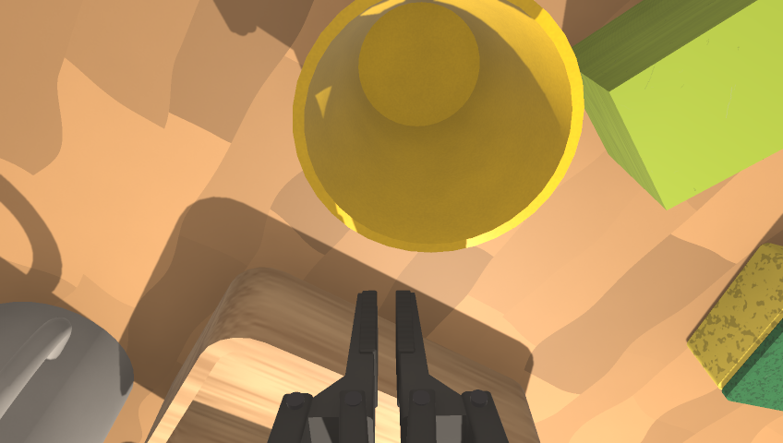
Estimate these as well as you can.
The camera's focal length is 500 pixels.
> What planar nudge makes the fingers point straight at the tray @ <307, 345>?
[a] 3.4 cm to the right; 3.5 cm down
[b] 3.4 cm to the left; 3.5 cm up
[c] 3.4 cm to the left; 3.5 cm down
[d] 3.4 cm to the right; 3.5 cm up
c
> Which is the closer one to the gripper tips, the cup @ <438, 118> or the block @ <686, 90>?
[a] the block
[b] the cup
b
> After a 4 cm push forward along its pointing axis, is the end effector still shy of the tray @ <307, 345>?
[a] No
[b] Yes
a
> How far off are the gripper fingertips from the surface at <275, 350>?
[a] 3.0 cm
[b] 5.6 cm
b
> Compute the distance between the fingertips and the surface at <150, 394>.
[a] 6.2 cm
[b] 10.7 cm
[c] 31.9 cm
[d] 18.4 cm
d
